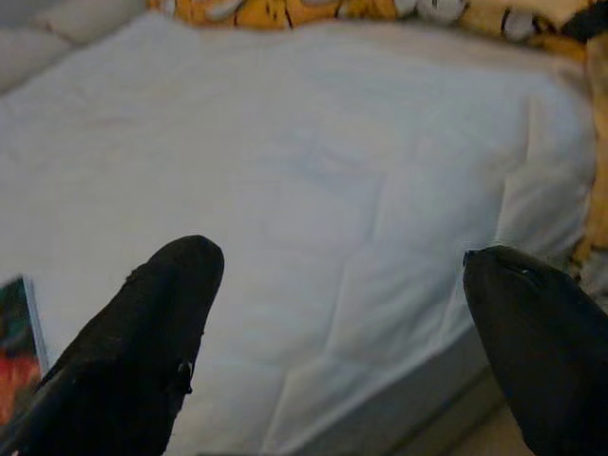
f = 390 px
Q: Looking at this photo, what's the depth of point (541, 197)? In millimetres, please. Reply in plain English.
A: Point (541, 197) sits 407 mm from the camera.
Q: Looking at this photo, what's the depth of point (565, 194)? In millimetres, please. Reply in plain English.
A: Point (565, 194) sits 417 mm from the camera.
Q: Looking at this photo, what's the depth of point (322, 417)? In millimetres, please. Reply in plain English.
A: Point (322, 417) sits 354 mm from the camera.
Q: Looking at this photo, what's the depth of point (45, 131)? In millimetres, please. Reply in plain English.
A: Point (45, 131) sits 792 mm from the camera.
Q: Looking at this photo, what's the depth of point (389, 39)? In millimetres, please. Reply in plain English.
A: Point (389, 39) sits 602 mm from the camera.
